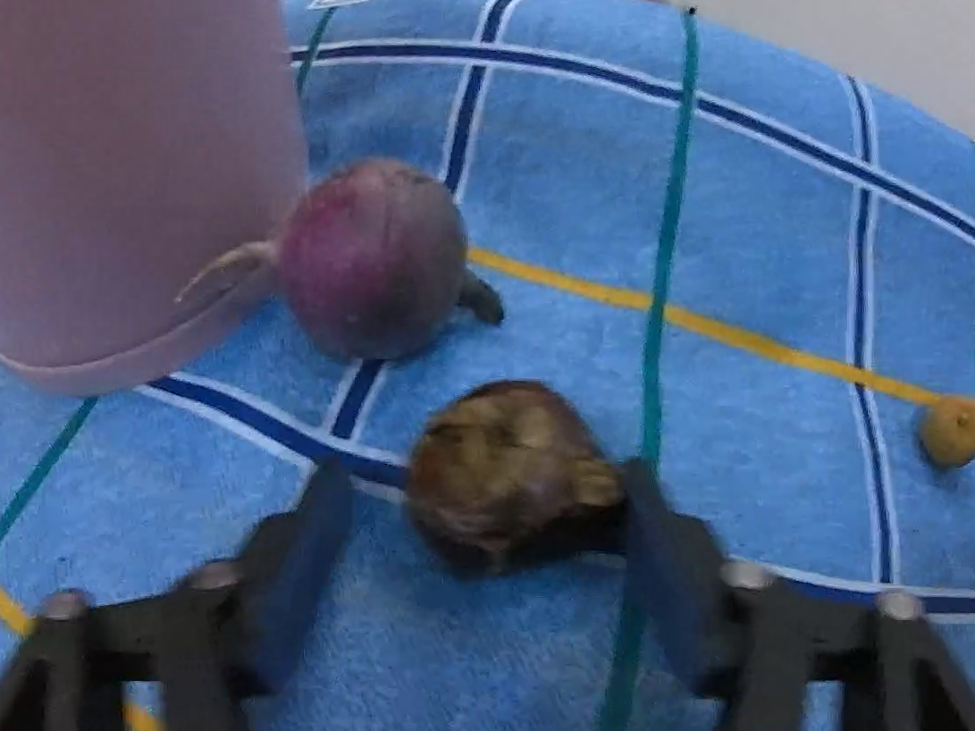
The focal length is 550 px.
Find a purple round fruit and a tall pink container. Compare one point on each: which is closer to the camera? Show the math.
Purple round fruit: at (369, 255), depth ≈ 11.8 cm
Tall pink container: at (59, 59), depth ≈ 7.3 cm
Depths: 7.3 < 11.8
Answer: tall pink container
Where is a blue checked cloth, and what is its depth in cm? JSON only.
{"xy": [766, 219], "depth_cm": 16.9}
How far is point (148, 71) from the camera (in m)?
0.090
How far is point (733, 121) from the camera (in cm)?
17.3
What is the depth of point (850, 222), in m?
0.169
